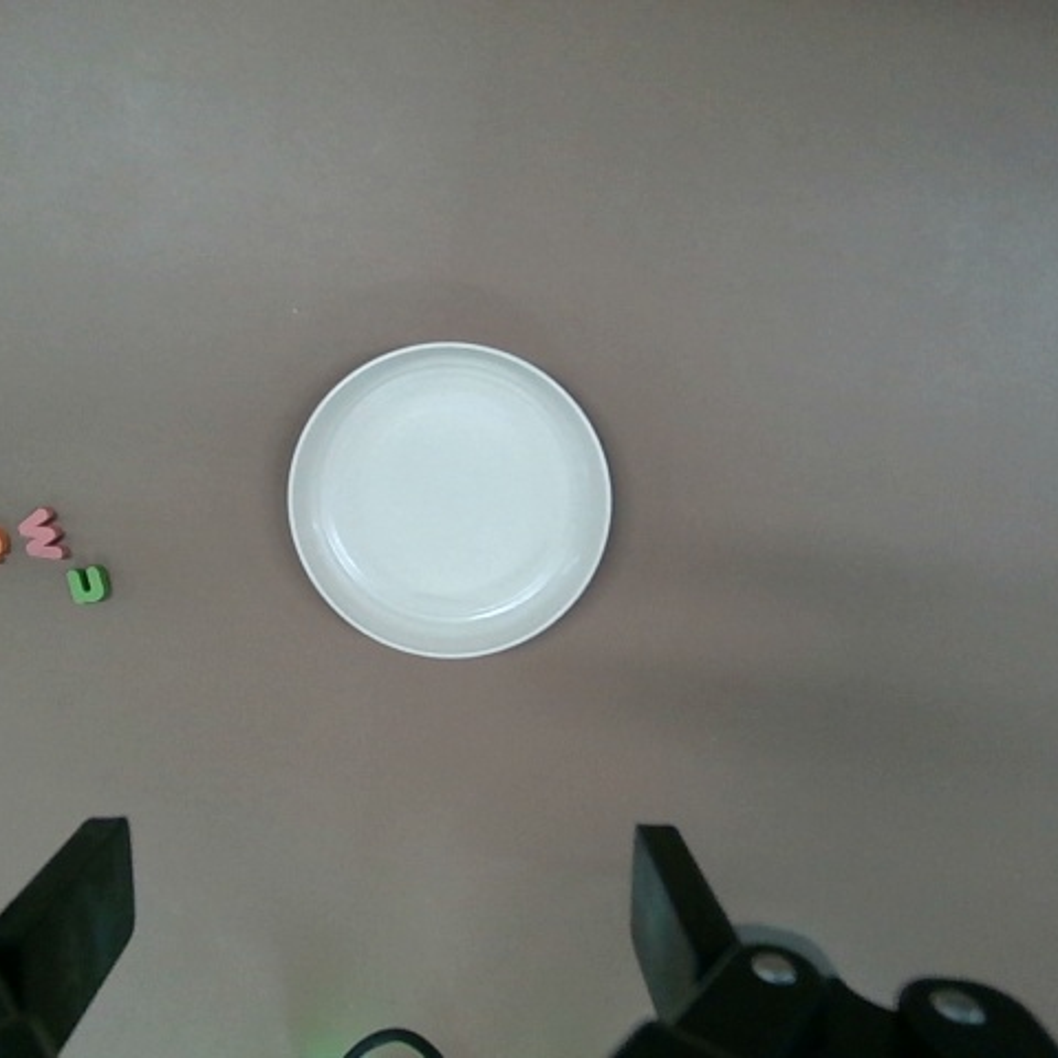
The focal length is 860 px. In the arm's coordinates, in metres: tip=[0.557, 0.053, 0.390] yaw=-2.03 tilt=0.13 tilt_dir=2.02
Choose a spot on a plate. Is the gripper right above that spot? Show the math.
Plate: at (448, 474)
Spot straight below the gripper: (472, 493)
Error right in the image ≈ -0.015 m
Error up in the image ≈ 0.012 m
Image right, in the arm's axes = (cos(yaw), sin(yaw)) = (cos(-2.03), sin(-2.03)) = (-0.443, -0.896)
Image up, in the arm's axes = (-sin(yaw), cos(yaw)) = (0.896, -0.443)
Move = error right · image right + error up · image up = -0.015 · (-0.443, -0.896) + 0.012 · (0.896, -0.443) = (0.017, 0.008) m
New position = tip + move = (0.557, 0.053) + (0.017, 0.008) = (0.574, 0.061) m
Distance to move = √(0.017² + 0.008²) = 0.019 m
Lined up (within 0.02 m)? 0.019 < 0.02, so yes
